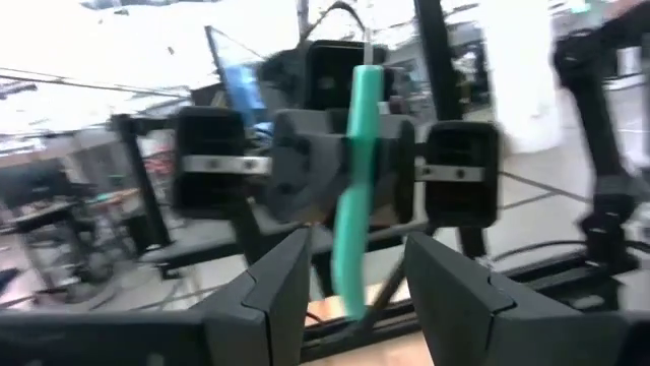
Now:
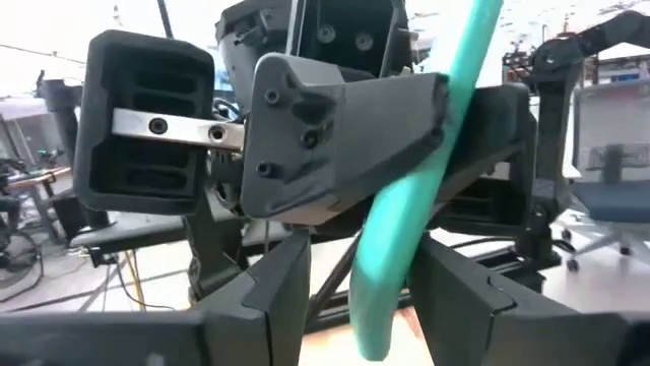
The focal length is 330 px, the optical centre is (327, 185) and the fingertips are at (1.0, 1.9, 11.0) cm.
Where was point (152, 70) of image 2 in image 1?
[208, 127]
